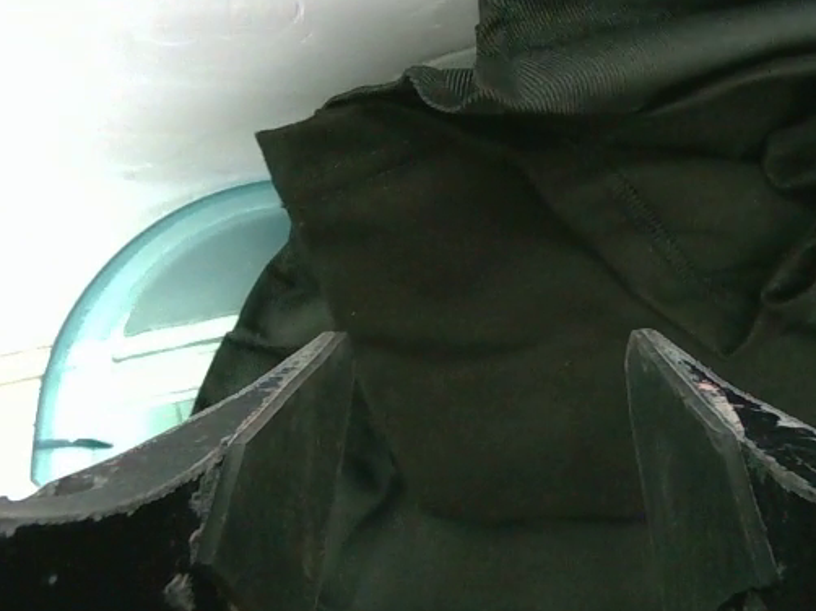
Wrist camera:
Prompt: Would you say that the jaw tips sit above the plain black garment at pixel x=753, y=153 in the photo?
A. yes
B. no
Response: B

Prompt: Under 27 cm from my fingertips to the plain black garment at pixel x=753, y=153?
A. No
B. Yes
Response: B

